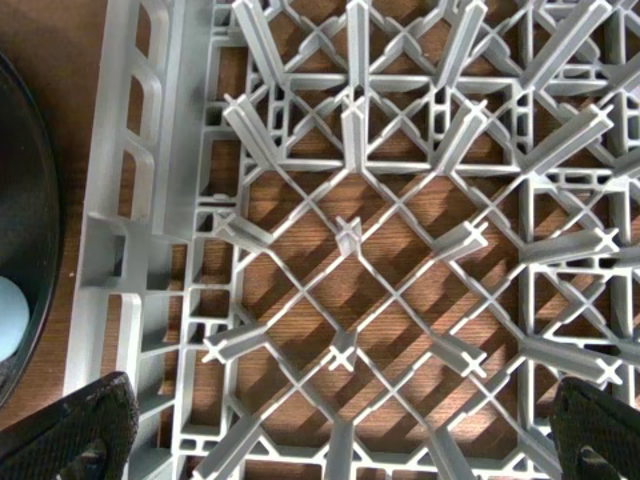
At what distance from the camera does the surface at (x=558, y=440) appear? [centimetres] A rough figure will do. -> 9 cm
Range to the surface at (x=212, y=330)? [centimetres] A rough figure will do. -> 26 cm
Report the depth value at the surface at (x=434, y=390). [centimetres] A rough figure will do. -> 26 cm
Would you say the surface at (x=230, y=314) sits under 10 cm away from the camera? -> no
